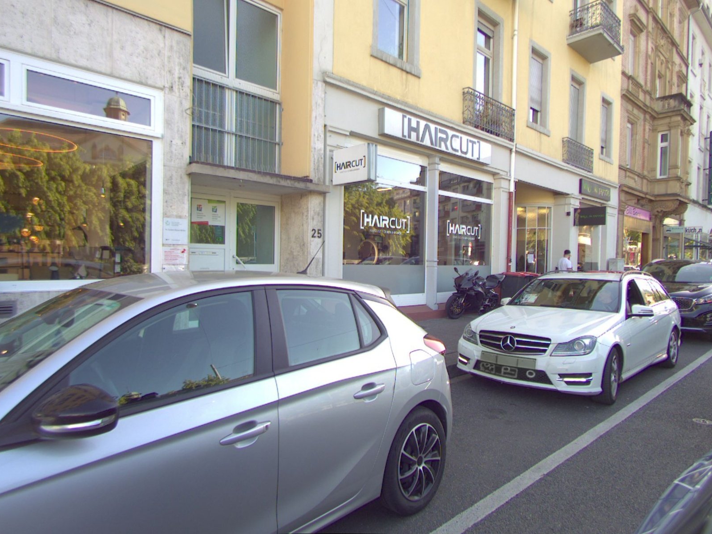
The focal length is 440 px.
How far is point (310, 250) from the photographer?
302 inches

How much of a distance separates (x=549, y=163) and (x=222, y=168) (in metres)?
11.3

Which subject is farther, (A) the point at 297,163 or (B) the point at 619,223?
(B) the point at 619,223

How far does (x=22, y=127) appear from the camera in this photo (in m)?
5.51

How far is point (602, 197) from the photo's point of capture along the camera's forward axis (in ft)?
57.0

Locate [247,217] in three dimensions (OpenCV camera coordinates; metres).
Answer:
(-2.33, -1.01, 9.32)

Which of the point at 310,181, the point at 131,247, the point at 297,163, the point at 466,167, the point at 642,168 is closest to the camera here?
the point at 131,247

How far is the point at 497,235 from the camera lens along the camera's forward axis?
1233 cm

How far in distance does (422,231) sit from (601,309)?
5163 mm

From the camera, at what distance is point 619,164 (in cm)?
1845

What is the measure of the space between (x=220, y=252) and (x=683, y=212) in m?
28.1

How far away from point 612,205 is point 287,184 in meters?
15.7

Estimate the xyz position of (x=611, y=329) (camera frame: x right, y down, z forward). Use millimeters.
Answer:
(2855, 673, 5120)

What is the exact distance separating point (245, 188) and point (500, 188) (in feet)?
24.6

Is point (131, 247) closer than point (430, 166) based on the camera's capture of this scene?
Yes

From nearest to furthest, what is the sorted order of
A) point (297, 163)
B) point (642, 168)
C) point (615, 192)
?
point (297, 163) < point (615, 192) < point (642, 168)

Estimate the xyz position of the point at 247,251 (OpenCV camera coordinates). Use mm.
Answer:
(-2298, -321, 9214)

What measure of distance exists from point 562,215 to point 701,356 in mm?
8859

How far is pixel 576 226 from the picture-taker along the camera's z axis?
15.8m

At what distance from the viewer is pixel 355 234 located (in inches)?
613

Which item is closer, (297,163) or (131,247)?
(131,247)

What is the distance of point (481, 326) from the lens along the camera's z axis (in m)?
5.63

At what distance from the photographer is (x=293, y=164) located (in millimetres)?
7944
